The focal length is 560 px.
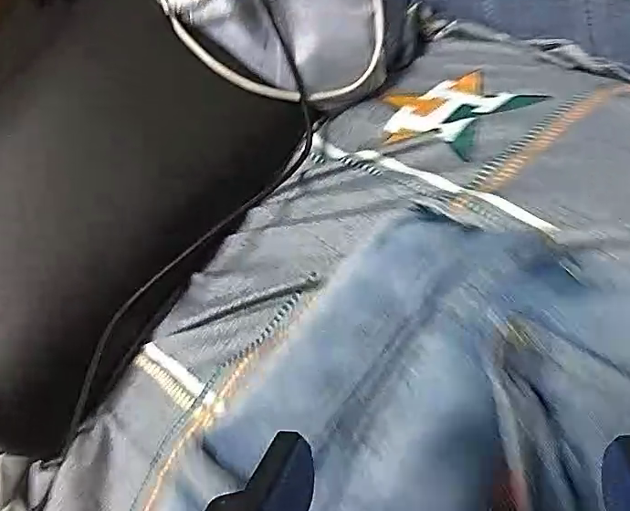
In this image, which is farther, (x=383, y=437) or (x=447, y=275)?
(x=447, y=275)

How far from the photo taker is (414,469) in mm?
169

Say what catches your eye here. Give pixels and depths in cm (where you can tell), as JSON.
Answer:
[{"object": "orange-and-green star logo", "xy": [456, 106], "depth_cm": 35.5}, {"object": "jeans", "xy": [510, 443]}, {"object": "black padded cushion", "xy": [54, 215], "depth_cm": 33.0}]

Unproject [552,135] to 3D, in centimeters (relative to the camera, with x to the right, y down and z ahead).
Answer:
(13.9, -7.4, 30.9)

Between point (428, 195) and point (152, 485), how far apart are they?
23.2 cm

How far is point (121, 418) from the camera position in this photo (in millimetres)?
332

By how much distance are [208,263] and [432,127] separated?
16.8 centimetres

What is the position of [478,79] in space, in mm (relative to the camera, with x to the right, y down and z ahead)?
(108, -123, 363)

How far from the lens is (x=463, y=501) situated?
0.160m

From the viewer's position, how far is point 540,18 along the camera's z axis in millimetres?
344

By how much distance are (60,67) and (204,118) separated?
12.2 cm

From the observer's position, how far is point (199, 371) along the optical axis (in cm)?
32.1

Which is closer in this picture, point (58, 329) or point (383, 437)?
point (383, 437)

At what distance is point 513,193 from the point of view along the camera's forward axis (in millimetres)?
294

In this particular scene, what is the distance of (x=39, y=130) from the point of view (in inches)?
13.51

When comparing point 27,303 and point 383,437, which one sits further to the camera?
point 27,303

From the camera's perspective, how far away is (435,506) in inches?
6.38

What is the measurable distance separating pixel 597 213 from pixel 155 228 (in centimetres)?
26.0
